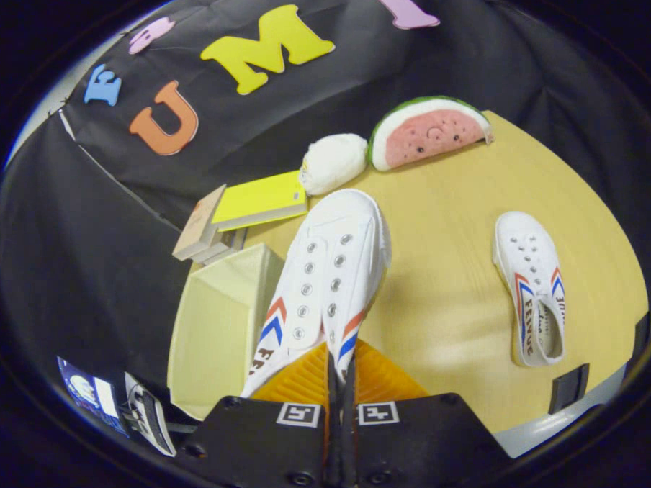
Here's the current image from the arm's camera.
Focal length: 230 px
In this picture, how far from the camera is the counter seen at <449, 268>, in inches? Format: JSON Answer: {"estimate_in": 12.1}
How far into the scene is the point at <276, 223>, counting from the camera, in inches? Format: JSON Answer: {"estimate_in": 24.7}
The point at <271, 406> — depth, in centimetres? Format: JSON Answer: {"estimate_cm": 6.3}
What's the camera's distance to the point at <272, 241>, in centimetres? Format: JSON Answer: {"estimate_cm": 58.7}
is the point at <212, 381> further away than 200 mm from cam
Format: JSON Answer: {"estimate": true}
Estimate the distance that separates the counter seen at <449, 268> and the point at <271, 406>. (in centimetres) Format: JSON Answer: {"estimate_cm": 31.9}
